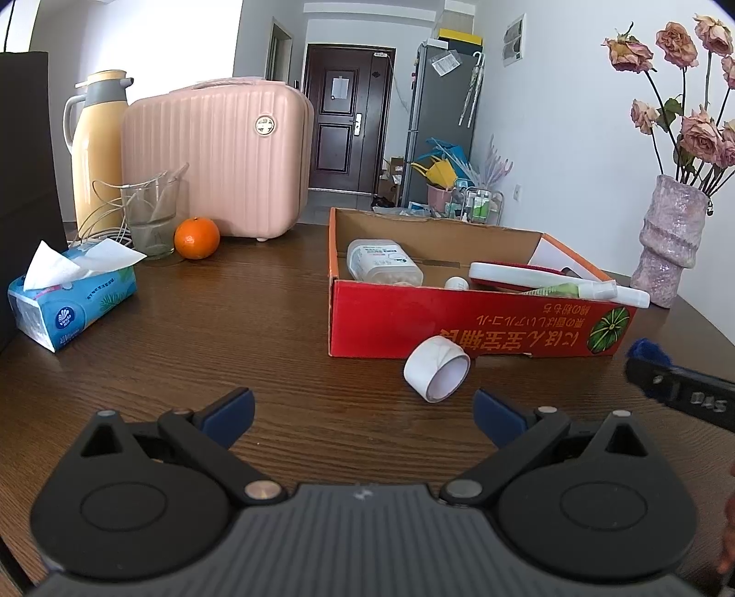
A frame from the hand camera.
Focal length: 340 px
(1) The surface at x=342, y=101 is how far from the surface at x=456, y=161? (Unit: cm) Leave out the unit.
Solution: 274
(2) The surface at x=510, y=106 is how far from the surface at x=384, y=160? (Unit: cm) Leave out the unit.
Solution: 282
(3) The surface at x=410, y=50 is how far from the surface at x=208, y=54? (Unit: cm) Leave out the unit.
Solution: 289
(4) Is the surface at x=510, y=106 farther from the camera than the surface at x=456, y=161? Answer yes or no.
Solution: No.
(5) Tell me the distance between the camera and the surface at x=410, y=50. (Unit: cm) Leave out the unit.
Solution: 366
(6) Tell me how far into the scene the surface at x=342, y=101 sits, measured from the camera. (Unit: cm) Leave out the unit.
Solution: 412
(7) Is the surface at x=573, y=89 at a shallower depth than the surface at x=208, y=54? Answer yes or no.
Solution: Yes.
